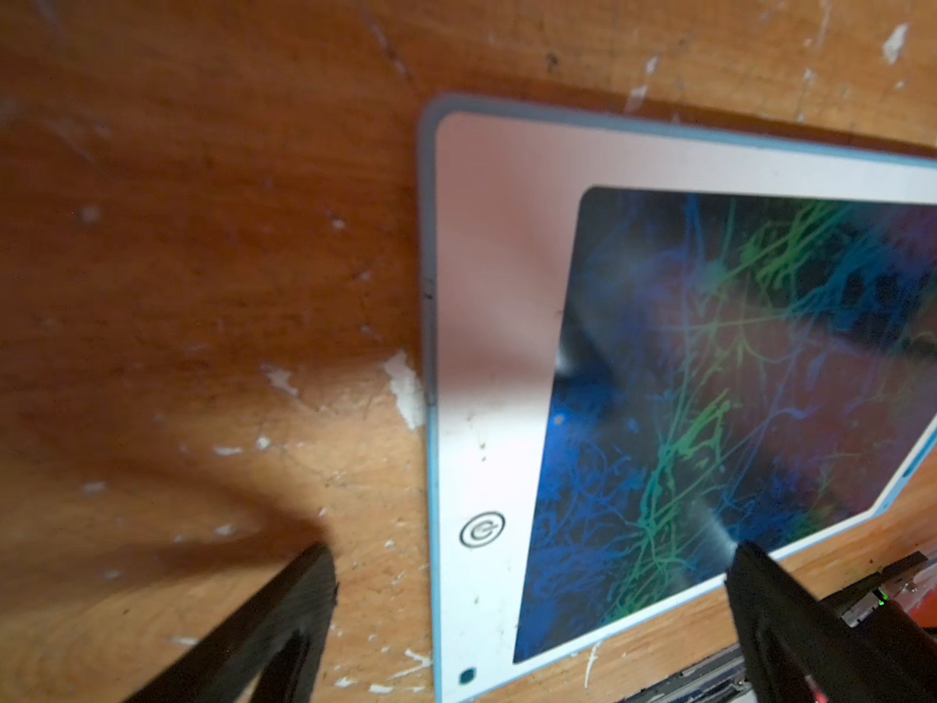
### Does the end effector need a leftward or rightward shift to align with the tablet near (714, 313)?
Right

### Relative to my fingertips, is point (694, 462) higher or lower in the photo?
Higher

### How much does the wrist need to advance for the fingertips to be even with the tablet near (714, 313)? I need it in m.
0.037 m

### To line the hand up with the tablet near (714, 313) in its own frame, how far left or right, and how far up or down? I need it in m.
Right 0.051 m; up 0.046 m

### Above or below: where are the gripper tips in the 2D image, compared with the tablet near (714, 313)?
Below

